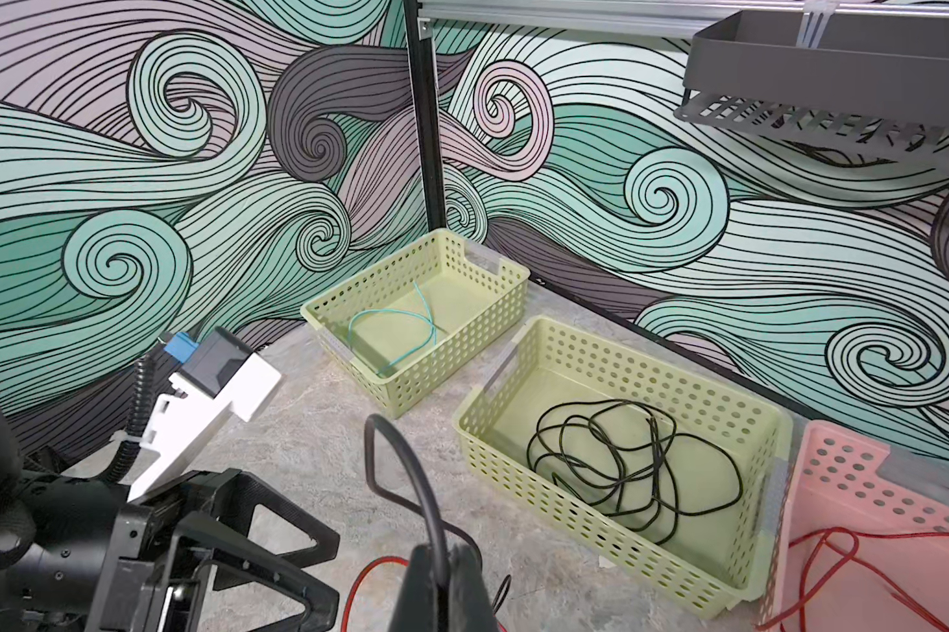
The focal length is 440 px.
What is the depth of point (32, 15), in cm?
42.6
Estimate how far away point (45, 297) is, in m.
0.519
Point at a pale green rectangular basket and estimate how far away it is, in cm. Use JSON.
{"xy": [556, 365], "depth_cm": 61.5}
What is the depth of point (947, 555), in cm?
42.7
